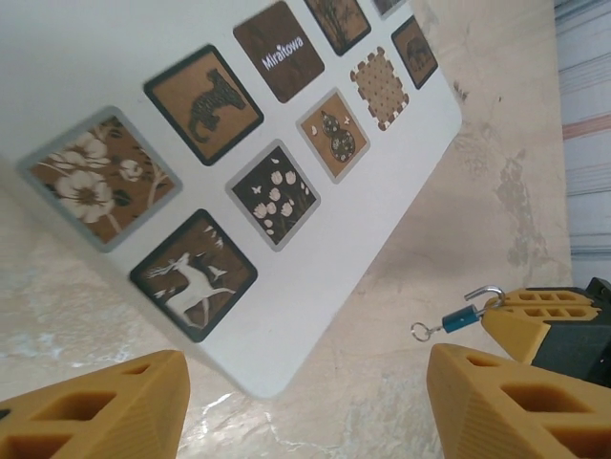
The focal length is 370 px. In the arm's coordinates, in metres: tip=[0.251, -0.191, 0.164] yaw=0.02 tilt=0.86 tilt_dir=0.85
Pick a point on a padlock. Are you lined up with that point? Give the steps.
Padlock: at (461, 316)
Spot straight below the gripper: (200, 332)
Gap right in the picture: about 0.198 m
Gap up in the picture: about -0.006 m, after correcting for the viewing angle (in raw pixels, the point is above the landing spot)
Picture right, in the arm's axes = (cos(yaw), sin(yaw)) = (cos(0.02), sin(0.02)) = (1.000, 0.020)
Picture up, in the arm's axes = (-sin(yaw), cos(yaw)) = (-0.020, 1.000)
Move = gap right * picture right + gap up * picture up = 0.198 * (1.000, 0.020) + (-0.006) * (-0.020, 1.000) = (0.198, -0.002) m
Goal = tip + move = (0.251, -0.191) + (0.198, -0.002) = (0.449, -0.193) m
Length of the move = sqrt(0.198^2 + (-0.002)^2) = 0.198 m
Lined up (within 0.02 m)? 0.198 >= 0.02, so no
